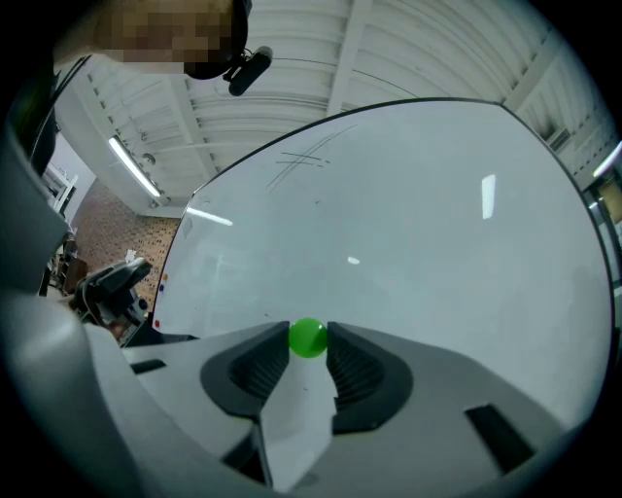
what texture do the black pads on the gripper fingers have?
ridged, with parallel grooves
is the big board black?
no, it's white
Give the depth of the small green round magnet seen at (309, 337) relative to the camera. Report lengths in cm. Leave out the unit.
10.3
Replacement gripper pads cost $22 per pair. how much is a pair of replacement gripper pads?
A pair of replacement gripper pads costs $22.
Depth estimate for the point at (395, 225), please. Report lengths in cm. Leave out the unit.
15.1
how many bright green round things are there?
There is one bright green round thing.
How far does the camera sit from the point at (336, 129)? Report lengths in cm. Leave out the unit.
27.2
